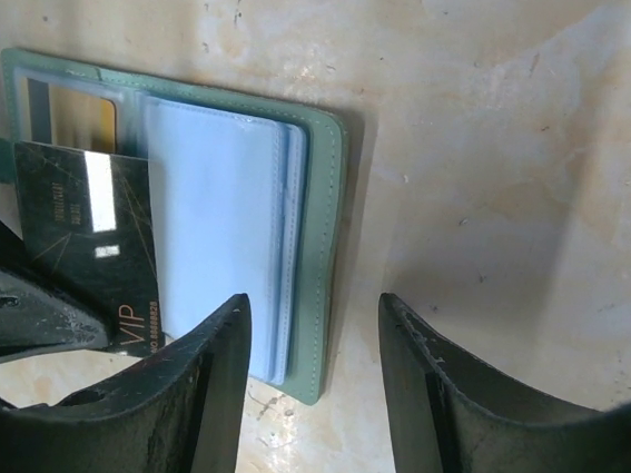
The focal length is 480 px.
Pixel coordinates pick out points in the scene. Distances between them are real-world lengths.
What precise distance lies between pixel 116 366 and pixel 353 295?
14.2 centimetres

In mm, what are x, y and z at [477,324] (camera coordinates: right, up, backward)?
(47, -26, -139)

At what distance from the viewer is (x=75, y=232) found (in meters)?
0.182

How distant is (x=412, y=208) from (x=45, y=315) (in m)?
0.146

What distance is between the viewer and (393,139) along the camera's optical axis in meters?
0.134

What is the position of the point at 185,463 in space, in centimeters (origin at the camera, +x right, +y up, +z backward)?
(-2.1, -3.6, -7.7)

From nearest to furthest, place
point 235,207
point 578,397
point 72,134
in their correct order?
point 578,397
point 235,207
point 72,134

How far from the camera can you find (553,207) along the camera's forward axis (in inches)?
4.69

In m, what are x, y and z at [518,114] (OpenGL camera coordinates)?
(0.050, 0.030, -0.117)

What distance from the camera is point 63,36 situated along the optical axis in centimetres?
18.4

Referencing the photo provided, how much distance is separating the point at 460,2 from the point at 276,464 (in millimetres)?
182

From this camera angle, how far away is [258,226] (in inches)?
6.12

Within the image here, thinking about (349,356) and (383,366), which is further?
(349,356)

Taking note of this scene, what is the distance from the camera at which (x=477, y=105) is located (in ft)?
0.396

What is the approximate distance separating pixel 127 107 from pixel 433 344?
0.133 meters

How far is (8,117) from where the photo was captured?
0.206 meters

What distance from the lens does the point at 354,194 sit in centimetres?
14.5

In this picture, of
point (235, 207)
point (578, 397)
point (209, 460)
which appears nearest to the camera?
point (209, 460)

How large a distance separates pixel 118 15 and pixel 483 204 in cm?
13.8

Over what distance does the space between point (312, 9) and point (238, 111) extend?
0.124 feet

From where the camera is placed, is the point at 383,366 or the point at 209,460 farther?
the point at 383,366

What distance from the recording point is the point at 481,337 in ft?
0.457

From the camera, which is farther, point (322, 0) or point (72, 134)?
point (72, 134)
